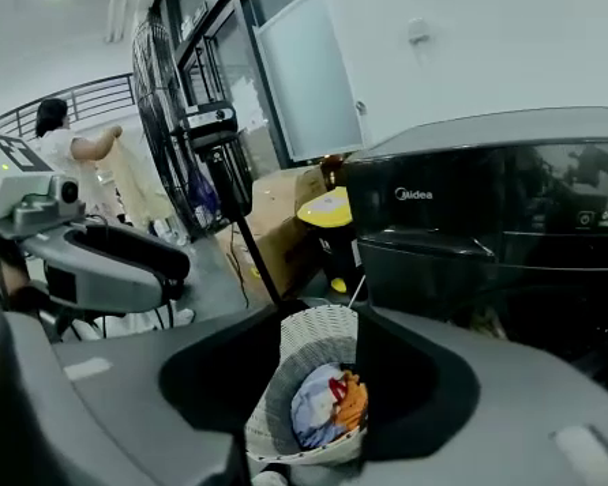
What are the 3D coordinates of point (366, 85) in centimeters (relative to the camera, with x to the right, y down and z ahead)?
(28.4, -72.9, 75.9)

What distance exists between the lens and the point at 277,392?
2.007 ft

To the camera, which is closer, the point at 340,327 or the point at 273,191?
the point at 340,327

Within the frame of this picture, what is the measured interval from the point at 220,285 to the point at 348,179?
1.754m

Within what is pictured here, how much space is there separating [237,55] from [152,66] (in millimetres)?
2676

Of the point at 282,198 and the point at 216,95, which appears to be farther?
the point at 216,95

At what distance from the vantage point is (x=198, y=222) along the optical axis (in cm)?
287.7

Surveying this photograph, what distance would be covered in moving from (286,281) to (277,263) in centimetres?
14.3

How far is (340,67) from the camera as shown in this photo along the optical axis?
104.9 cm

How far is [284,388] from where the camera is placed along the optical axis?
63.2 cm

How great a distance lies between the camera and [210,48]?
5.301 ft

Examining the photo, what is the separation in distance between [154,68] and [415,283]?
189.49 inches

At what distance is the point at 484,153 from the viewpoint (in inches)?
5.53

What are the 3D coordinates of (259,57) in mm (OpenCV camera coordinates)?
(-417, -1561, 1331)

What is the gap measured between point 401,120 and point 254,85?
1482mm

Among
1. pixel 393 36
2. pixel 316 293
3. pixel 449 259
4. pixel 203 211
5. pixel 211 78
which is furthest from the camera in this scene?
pixel 203 211

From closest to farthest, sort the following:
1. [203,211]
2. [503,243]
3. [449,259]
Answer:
[503,243] → [449,259] → [203,211]

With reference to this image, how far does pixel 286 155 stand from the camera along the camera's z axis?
5.780 ft

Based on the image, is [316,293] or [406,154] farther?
[316,293]

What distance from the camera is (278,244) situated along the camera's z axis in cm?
118.5

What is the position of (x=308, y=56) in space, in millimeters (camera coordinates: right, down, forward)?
(11, -1340, 1129)

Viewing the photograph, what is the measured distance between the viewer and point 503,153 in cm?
12.8

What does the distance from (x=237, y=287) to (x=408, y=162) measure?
1653 millimetres
